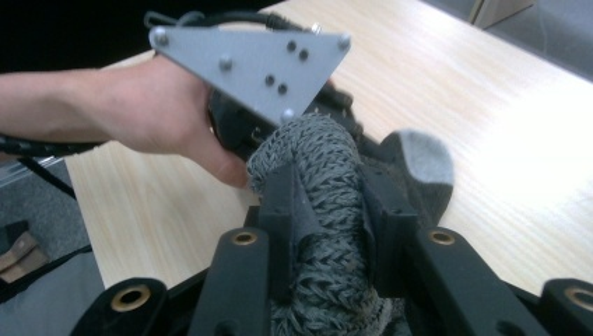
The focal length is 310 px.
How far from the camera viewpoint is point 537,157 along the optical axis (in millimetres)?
314

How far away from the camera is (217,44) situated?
141 mm

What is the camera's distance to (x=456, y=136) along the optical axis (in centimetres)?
33.5

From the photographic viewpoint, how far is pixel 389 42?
440 millimetres

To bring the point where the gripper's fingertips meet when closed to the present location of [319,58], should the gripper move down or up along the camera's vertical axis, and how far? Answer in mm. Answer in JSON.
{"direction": "up", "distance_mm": 61}

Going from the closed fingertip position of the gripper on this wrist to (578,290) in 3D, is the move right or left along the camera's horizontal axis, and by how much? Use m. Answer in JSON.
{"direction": "right", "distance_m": 0.044}

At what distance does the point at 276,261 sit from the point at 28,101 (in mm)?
205

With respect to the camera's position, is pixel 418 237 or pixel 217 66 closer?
pixel 418 237

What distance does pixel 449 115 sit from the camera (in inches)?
13.93

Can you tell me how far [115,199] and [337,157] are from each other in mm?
282

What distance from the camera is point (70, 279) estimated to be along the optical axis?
321mm

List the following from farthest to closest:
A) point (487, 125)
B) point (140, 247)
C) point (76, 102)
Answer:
point (487, 125)
point (140, 247)
point (76, 102)

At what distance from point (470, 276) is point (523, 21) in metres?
1.698

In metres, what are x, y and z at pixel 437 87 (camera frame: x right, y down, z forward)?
(0.178, -0.101, 0.381)

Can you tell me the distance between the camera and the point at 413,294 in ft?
0.229

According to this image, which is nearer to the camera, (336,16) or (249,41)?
(249,41)

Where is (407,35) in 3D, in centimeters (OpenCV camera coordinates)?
(16.6, -19.6, 44.8)

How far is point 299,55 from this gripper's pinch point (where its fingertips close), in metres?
0.073

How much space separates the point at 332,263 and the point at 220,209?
0.745 ft

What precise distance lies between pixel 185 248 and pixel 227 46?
0.194m

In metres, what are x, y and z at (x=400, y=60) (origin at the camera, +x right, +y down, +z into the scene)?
(0.143, -0.146, 0.415)

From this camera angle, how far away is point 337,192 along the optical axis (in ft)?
0.300

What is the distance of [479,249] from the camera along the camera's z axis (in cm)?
26.5

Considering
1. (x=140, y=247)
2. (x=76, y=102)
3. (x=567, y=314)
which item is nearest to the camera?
(x=567, y=314)

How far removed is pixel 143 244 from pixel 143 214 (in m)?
0.031

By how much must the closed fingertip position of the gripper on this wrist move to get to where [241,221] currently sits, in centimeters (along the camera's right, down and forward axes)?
(-6.0, 4.4, 17.3)

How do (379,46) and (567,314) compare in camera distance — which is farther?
(379,46)
